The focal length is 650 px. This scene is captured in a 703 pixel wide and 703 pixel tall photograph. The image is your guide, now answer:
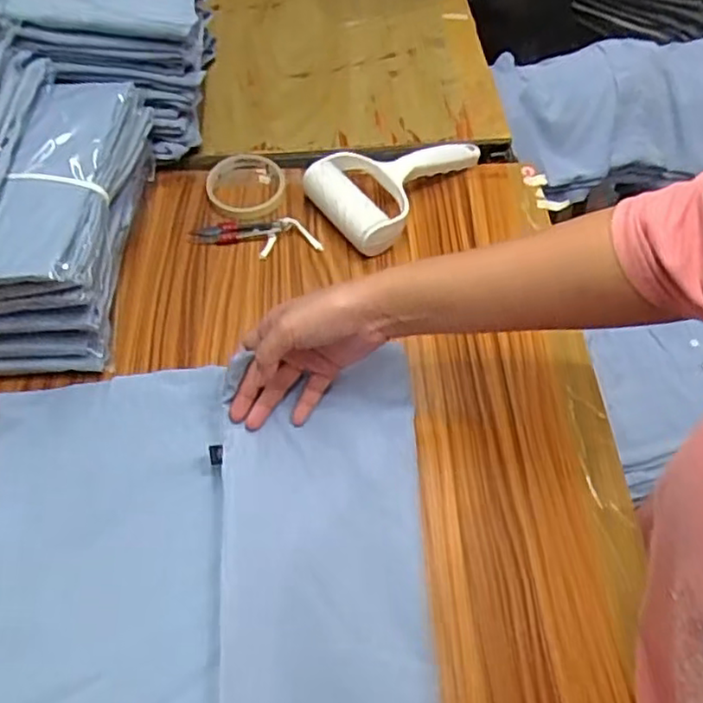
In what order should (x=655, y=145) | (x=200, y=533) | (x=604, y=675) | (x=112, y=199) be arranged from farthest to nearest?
(x=655, y=145) > (x=112, y=199) > (x=200, y=533) > (x=604, y=675)

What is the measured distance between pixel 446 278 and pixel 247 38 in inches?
22.02

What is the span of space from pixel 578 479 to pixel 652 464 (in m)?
0.50

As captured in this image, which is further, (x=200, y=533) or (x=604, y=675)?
(x=200, y=533)

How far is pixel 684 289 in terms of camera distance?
14.28 inches

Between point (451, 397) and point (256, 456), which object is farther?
point (451, 397)

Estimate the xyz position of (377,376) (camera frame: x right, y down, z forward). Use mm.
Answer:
(22, 21, 549)

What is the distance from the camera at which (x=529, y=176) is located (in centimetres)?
71.1

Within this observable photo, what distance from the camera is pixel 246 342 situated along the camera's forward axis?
505 mm

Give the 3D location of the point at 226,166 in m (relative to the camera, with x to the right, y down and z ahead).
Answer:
(-0.135, -0.201, 0.703)

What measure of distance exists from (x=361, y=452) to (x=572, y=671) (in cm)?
20.6

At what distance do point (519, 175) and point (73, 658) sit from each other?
0.61 meters

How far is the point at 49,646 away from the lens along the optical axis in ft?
1.44

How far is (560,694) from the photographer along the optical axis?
1.401 feet

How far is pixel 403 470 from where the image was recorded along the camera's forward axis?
0.51m

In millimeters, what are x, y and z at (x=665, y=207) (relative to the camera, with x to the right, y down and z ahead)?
(185, -85, 388)

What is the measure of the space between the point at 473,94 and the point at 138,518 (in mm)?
595

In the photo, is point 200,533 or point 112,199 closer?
point 200,533

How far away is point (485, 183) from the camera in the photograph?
70.4cm

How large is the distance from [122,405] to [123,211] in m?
0.17

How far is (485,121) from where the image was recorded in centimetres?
73.5

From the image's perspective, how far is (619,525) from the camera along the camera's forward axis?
486 millimetres

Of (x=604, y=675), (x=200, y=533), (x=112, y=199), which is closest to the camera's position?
(x=604, y=675)
